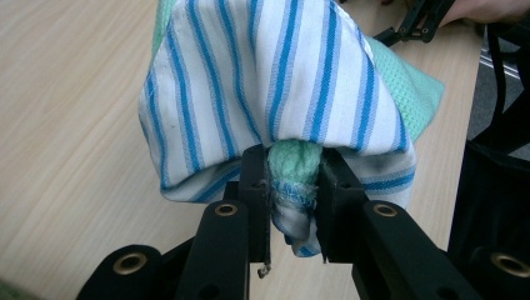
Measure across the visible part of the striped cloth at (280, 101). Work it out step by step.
Actual size: about 8.8 cm
Opposite edges: (140, 98), (395, 104)
Size in pixels = sqrt((395 - 140)^2 + (104 - 98)^2) = 255 px
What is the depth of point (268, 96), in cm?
8.4
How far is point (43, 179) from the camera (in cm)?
24.9
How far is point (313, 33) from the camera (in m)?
0.083
